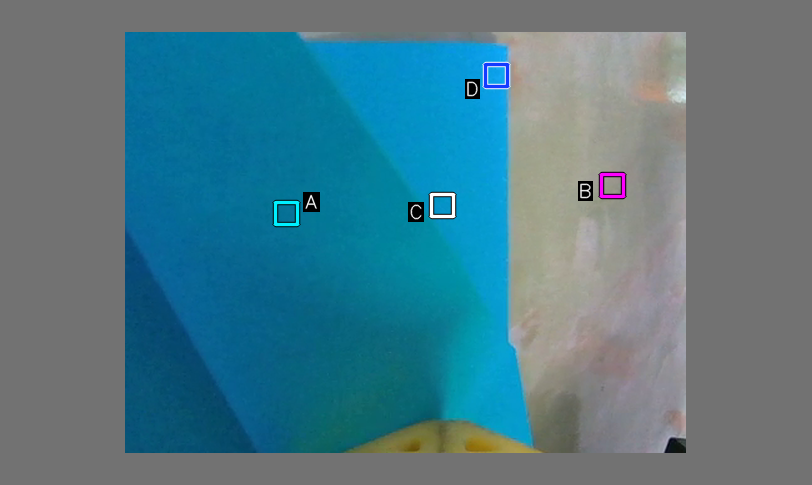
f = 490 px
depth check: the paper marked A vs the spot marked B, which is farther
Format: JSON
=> {"value": "spot marked B"}
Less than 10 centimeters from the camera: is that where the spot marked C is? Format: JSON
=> {"value": true}
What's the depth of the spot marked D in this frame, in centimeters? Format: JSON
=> {"value_cm": 8.8}
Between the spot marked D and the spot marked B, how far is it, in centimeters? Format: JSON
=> {"value_cm": 6.5}
